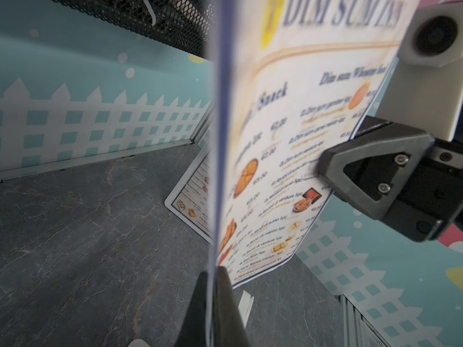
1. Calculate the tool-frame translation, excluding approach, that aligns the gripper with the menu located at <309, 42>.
32 mm to the right; 91 mm up
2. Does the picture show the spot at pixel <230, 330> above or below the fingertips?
below
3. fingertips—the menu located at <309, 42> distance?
approx. 97 mm
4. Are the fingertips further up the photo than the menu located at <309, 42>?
no
